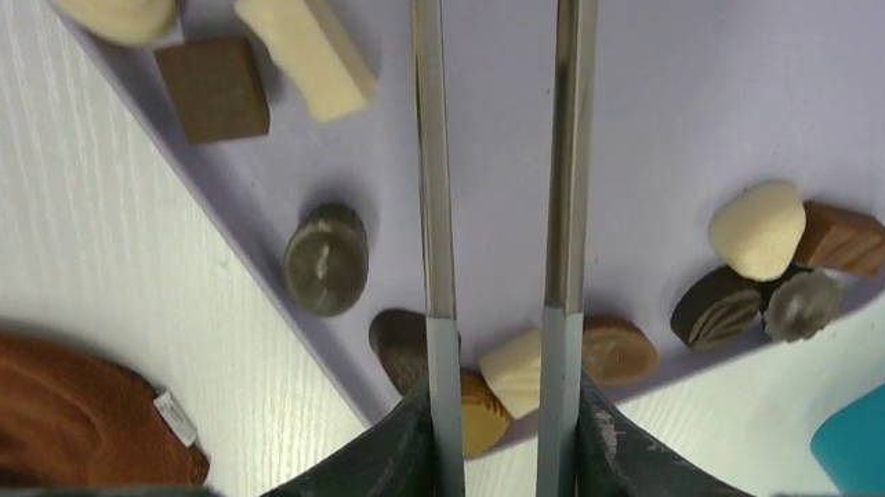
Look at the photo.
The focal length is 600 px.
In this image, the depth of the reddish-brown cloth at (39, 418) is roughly 0.21 m.
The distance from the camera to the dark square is 0.14 m.
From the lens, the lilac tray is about 0.18 m away.
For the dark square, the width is 0.02 m.
